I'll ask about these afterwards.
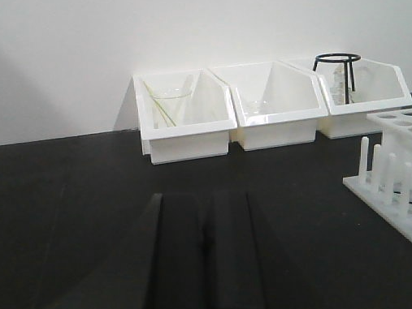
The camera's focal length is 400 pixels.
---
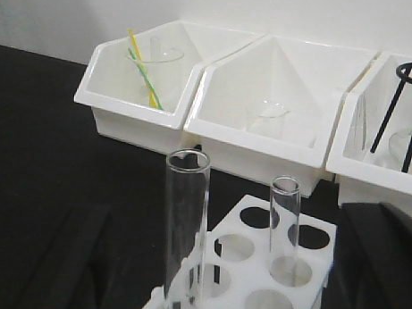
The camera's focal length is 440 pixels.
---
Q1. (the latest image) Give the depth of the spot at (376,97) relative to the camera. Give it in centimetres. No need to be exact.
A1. 49

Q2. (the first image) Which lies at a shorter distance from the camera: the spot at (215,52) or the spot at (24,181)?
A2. spot at (24,181)

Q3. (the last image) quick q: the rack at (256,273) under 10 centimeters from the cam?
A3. No.

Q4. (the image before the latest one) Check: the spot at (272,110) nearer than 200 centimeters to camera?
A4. Yes.

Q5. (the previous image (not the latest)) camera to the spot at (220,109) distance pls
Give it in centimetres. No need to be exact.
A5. 67

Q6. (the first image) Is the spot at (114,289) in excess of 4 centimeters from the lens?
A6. Yes.

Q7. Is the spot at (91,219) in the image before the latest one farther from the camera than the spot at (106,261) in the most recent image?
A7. Yes.

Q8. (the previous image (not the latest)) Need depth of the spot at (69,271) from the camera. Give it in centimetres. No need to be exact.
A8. 43

